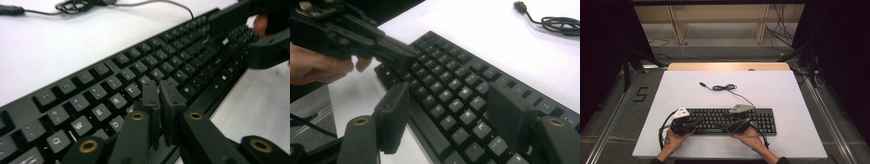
Answer this for the image: the point at (x=117, y=31) closer to the camera than the point at (x=234, y=113)? Answer in JSON.

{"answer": false}

The matt black plastic keyboard at (x=136, y=79) is how far from the camera? In cm, please. Answer in JSON.

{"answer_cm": 16}

Find the depth of the point at (x=8, y=125). In cm, please. Answer in JSON.

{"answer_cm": 11}

the point at (x=7, y=27) vs the point at (x=222, y=26), which is further away
Answer in JSON.

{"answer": "point at (x=7, y=27)"}

Tell me the distance between the matt black plastic keyboard at (x=136, y=79) and the point at (x=222, y=26). In cm, please. Answer in JSON.

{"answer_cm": 10}

So how far away from us is the point at (x=60, y=67) in this picture? In cm, please. Answer in JSON.

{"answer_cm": 18}

